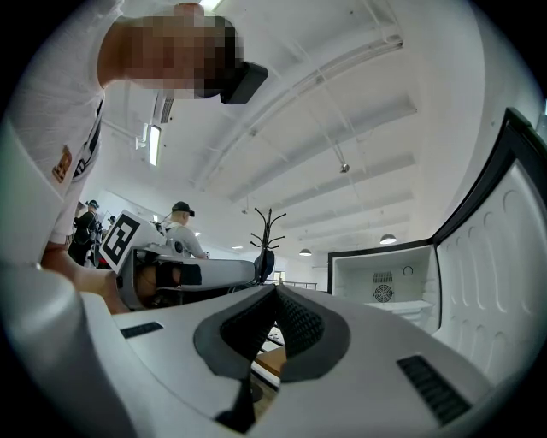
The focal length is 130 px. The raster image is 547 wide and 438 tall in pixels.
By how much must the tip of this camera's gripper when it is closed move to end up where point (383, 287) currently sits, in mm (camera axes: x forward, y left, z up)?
(410, -580, -301)

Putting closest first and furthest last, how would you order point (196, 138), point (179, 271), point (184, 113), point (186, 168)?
point (179, 271) < point (184, 113) < point (196, 138) < point (186, 168)

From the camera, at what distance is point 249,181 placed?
4.26 m

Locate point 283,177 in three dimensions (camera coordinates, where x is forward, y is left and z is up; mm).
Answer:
(3951, -266, 1348)

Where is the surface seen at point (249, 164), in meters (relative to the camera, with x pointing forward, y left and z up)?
(3.638, 0.744, 1.658)

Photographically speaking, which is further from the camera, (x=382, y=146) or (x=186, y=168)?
(x=186, y=168)

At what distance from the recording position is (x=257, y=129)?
104.66 inches

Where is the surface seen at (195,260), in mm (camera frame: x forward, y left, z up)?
(111, 78, -39)

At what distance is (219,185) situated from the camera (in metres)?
4.46

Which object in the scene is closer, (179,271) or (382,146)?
(179,271)

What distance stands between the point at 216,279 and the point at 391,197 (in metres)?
5.55

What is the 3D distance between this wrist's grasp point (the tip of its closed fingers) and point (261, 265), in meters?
1.30

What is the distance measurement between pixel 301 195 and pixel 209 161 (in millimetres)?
3247

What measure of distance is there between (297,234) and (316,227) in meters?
1.16

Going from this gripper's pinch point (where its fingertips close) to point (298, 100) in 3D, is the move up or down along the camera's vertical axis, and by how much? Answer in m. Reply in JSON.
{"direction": "up", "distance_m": 2.451}

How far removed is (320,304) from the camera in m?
0.07

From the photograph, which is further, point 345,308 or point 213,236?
point 213,236

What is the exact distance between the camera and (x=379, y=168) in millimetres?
3006

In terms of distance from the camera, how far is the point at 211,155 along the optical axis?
3.34m

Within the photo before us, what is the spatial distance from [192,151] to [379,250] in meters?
4.55

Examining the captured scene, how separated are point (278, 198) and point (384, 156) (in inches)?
144.29

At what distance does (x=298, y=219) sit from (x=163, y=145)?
5685 mm

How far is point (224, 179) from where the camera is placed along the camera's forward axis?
165.40 inches

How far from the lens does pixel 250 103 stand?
7.005ft

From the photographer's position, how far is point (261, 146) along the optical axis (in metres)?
3.10

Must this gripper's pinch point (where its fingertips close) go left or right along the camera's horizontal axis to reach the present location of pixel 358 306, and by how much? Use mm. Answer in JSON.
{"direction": "right", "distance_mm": 55}

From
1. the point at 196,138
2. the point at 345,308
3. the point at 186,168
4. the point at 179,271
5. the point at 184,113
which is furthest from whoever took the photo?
the point at 186,168
